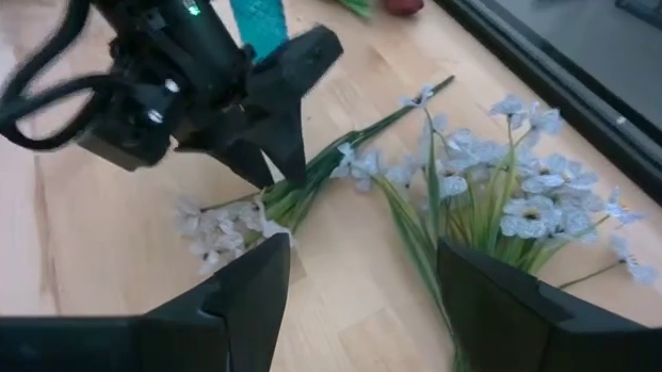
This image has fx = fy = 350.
For the log: distance between the spot at pixel x=505, y=318 and the spot at pixel x=390, y=360? Measure in millimeters.
=> That's roughly 206 mm.
How far is the spot at pixel x=374, y=46 from the spot at pixel x=32, y=188? Measure in millimeters.
=> Looks like 387 mm.
If I'm looking through this camera, how far away is the spot at pixel x=374, y=46? Measure in millimeters.
=> Its depth is about 406 mm.
How far is the spot at pixel x=464, y=123 from me, looking through this camera? Measure in millimeters.
=> It's roughly 349 mm from the lens.
is the spot at pixel x=390, y=360 more distant from the lens than the spot at pixel x=505, y=318
Yes or no?
=> yes
